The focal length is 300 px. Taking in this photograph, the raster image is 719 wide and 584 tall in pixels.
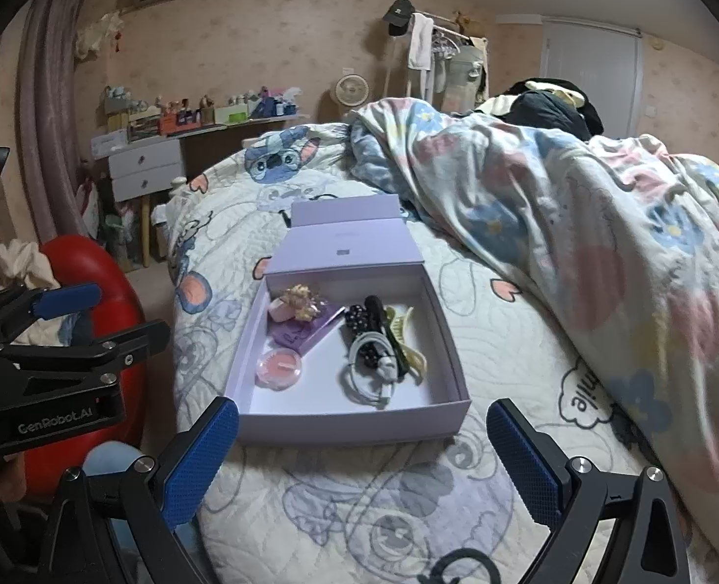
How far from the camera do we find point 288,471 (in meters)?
0.242

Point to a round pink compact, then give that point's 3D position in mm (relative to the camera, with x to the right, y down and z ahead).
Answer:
(279,367), at (-92, 86, 330)

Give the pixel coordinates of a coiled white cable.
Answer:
(370, 367)

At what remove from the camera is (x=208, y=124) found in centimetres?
139.0

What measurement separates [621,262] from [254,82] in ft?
6.603

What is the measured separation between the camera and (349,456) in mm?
256

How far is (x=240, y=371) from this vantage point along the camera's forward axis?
0.946ft

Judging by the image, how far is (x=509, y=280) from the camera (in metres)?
0.460

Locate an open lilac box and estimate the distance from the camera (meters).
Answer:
[349, 424], 0.238 meters

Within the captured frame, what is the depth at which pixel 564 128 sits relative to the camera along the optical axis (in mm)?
564

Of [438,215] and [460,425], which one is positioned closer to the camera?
[460,425]

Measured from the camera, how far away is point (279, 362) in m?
0.337

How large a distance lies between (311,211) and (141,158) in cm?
118.5

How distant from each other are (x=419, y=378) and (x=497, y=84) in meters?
2.775

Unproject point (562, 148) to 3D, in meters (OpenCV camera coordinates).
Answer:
(0.345, -0.255, 0.392)

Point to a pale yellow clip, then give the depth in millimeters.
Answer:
[414,359], 320 millimeters

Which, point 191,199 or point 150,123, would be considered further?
point 150,123

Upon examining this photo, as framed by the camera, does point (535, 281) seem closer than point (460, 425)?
No

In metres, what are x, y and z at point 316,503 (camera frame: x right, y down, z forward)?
(-0.039, 0.186, 0.219)

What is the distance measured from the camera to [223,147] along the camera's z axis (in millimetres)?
1545

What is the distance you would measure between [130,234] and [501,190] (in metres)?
1.670
